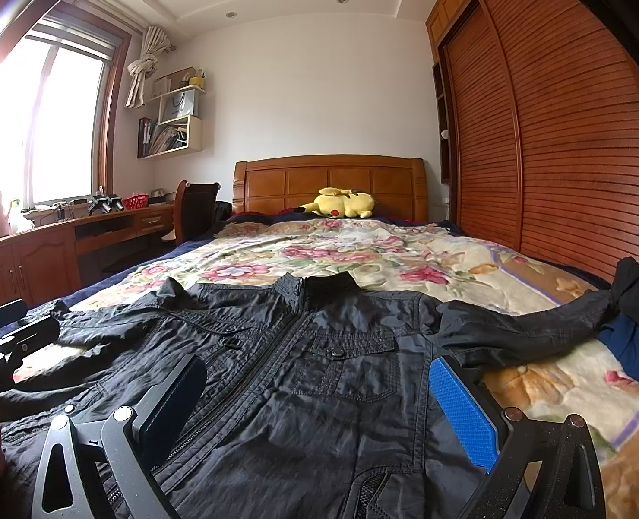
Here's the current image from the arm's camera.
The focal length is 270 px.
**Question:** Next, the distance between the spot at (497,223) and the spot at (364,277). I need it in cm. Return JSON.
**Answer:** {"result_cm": 98.2}

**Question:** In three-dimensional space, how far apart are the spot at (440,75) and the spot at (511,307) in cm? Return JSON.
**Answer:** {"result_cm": 209.5}

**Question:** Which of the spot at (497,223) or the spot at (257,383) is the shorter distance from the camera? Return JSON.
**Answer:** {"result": "spot at (257,383)"}

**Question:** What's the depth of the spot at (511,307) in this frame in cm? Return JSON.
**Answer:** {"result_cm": 40.3}

